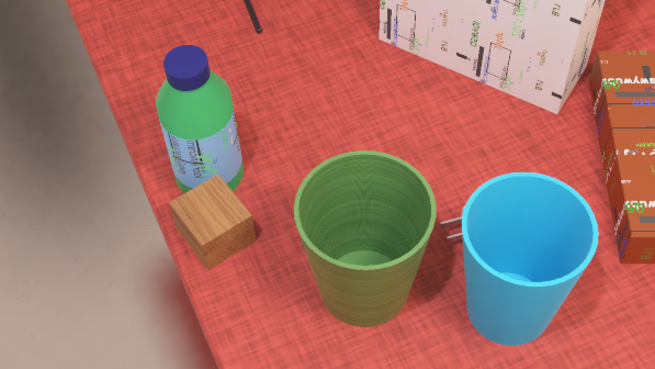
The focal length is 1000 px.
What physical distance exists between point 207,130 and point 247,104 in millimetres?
125

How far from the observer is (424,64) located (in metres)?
0.832

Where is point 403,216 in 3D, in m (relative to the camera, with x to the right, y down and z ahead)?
(0.051, 0.022, 0.681)

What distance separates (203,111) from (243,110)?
128 millimetres

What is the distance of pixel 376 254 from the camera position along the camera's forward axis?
726 mm

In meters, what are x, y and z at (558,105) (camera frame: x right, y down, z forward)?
(0.181, -0.062, 0.789)

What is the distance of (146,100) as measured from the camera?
0.818 meters

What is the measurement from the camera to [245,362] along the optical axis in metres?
0.685

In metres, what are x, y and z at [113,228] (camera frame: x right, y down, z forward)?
(-0.326, 0.068, 1.522)

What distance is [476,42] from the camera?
0.785 meters

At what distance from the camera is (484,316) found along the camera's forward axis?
26.05 inches

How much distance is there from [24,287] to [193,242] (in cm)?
83.7

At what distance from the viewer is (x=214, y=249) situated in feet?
2.335

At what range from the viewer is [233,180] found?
75.6cm

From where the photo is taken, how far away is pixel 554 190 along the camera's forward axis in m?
0.638
